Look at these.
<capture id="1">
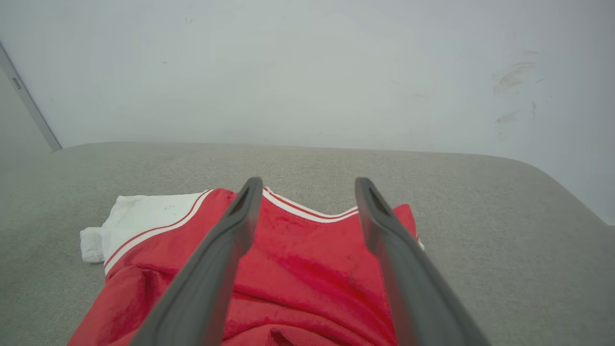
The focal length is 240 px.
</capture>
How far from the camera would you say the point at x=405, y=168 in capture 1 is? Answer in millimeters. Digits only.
394
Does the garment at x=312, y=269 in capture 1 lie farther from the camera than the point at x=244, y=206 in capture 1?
yes
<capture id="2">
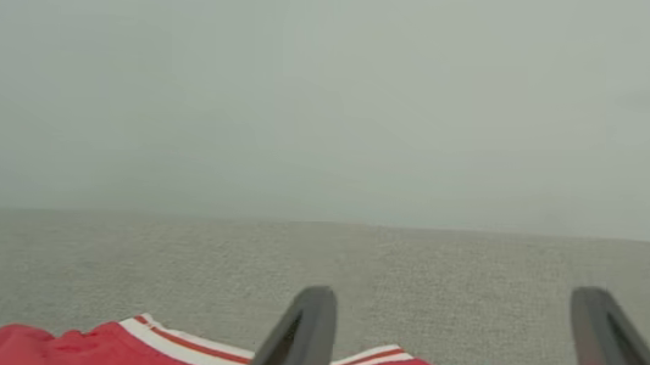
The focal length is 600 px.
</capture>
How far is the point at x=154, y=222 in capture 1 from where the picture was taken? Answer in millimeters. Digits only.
292
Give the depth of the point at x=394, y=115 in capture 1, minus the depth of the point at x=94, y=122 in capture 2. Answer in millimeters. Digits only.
-107
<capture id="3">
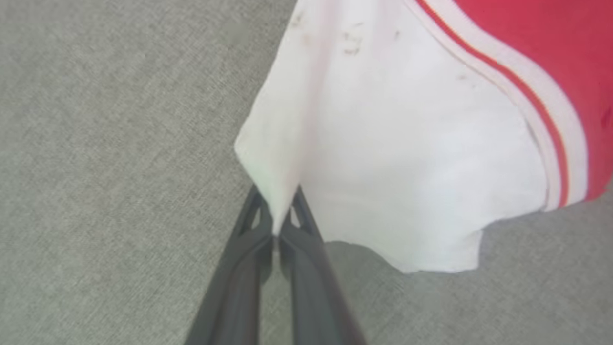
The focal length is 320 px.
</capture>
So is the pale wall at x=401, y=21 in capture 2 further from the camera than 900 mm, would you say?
no
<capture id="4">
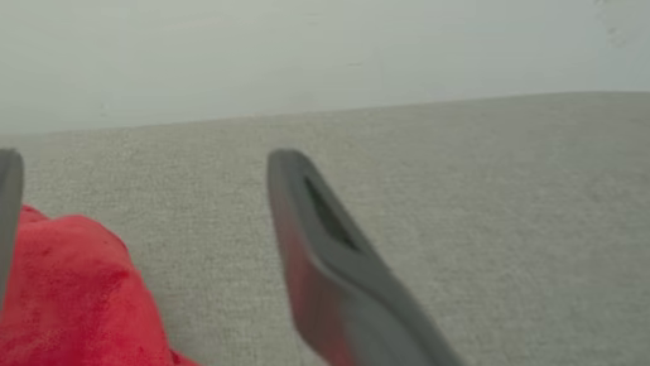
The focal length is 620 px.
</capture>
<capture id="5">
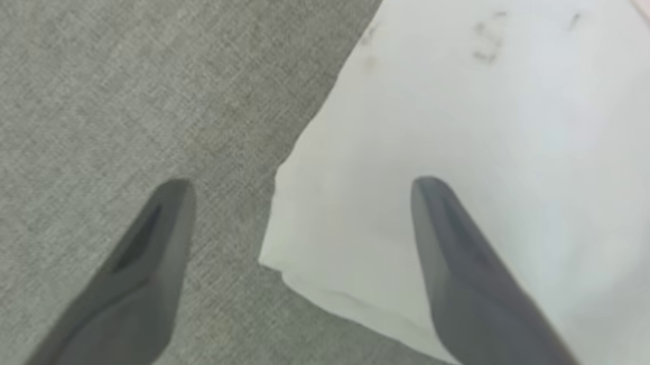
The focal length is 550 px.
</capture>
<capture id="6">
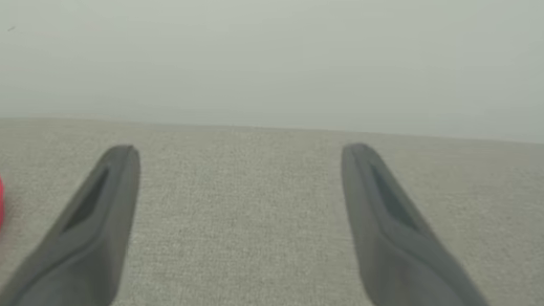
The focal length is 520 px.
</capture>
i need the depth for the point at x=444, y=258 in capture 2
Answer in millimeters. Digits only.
398
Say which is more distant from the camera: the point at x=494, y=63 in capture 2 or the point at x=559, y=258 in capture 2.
point at x=494, y=63 in capture 2
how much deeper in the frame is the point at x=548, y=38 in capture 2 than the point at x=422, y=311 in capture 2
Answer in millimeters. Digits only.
188
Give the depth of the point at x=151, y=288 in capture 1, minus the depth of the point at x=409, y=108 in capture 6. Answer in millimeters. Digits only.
-462
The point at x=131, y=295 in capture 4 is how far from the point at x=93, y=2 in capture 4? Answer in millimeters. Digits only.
401
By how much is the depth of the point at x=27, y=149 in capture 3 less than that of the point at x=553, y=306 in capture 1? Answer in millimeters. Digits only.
34
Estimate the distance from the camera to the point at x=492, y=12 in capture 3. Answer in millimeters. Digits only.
133
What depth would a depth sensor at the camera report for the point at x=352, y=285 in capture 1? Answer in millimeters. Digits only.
200
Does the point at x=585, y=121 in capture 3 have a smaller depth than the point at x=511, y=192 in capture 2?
yes
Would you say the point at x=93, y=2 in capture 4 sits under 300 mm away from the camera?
no
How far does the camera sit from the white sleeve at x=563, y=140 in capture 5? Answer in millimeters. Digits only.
138
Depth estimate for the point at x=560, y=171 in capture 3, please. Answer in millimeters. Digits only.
126
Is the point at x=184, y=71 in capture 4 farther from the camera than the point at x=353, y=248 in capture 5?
yes
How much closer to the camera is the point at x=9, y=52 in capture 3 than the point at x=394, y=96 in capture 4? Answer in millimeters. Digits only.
465
